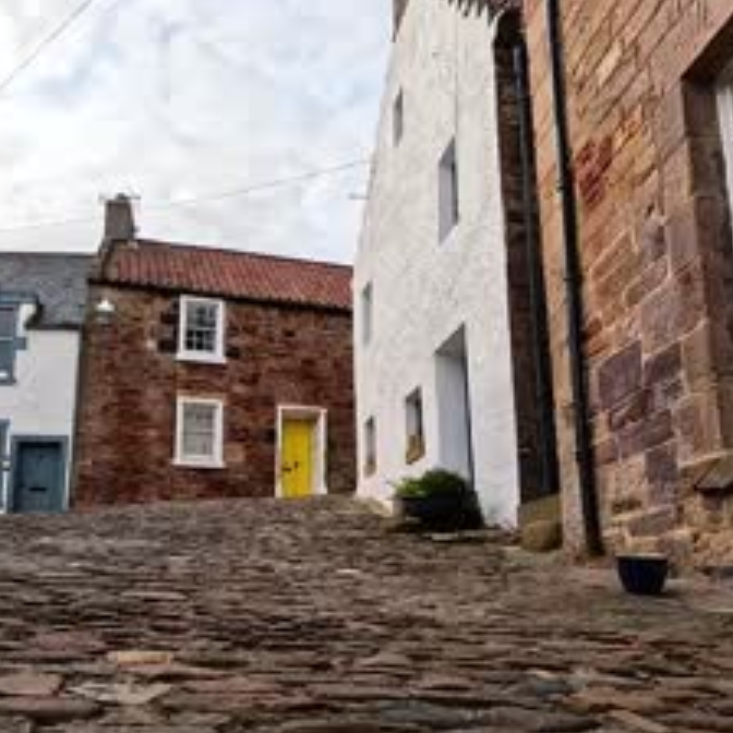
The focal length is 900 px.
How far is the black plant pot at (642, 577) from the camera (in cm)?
435.9
